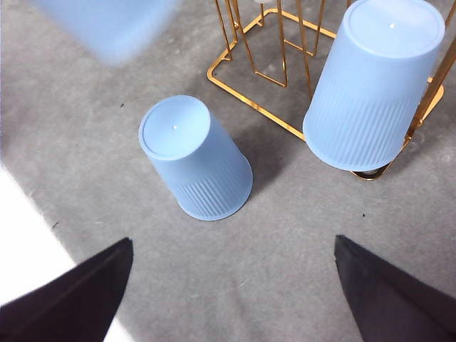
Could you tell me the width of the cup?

0.065 m

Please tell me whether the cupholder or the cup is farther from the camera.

The cupholder

